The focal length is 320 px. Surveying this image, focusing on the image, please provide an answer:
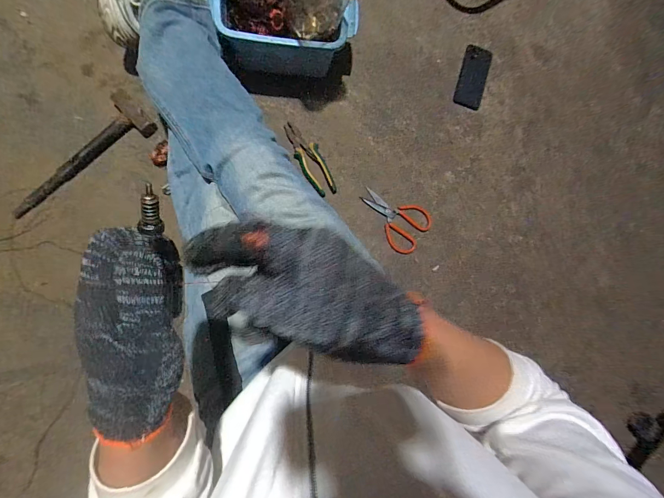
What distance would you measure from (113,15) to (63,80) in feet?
0.741

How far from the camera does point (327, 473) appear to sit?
0.239 m

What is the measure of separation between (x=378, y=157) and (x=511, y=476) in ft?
2.251

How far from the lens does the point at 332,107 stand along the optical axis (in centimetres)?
77.4

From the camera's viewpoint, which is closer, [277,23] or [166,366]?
[166,366]

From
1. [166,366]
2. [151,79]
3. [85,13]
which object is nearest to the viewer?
[166,366]

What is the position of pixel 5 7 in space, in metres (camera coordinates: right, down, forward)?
(-0.713, -0.529, 0.692)

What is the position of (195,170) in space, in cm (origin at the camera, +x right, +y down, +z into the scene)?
(-24.5, -14.2, 57.1)

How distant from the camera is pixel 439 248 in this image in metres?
0.818

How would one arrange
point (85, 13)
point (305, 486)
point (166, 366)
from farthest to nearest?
1. point (85, 13)
2. point (305, 486)
3. point (166, 366)

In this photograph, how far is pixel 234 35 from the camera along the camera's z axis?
2.039ft

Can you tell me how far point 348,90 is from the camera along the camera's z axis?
0.773 meters

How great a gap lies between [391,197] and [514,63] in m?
0.431

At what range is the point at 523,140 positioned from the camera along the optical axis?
79.6 centimetres

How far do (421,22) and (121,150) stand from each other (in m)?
0.773

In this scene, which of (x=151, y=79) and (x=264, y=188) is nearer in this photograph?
(x=264, y=188)

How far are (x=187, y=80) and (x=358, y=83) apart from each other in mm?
401

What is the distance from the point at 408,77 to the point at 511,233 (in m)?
0.474

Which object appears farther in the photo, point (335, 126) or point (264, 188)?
point (335, 126)

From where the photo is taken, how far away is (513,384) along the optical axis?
0.274 m

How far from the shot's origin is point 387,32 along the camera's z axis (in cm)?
76.8

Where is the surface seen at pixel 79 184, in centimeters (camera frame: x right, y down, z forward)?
(-57.5, -14.8, 72.1)

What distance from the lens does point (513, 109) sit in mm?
785
